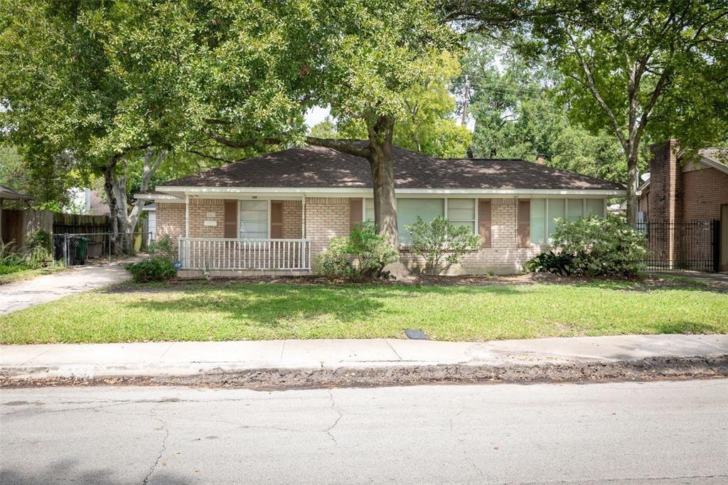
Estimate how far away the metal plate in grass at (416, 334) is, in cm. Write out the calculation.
Endpoints: (405, 334), (426, 334)
Actual span ≈ 33.4 cm
Span in the image = 426 - 405 = 21 px
Focal length ≈ 570 px
Distance = focal length · actual span / span in the image = 570 · 33.4 / 21 = 906.6 cm
